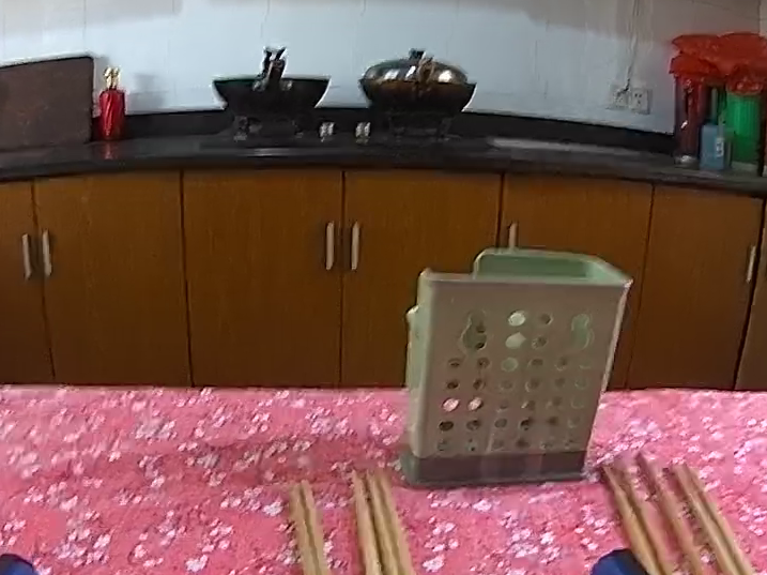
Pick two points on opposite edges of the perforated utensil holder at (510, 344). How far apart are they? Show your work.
True span ≈ 15.8 cm
Edges: (510, 482), (521, 250)
Span in the image = √((521 − 510)² + (482 − 250)²) = 232 px
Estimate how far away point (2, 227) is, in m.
1.523
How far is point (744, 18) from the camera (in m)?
1.788
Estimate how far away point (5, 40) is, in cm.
185.4
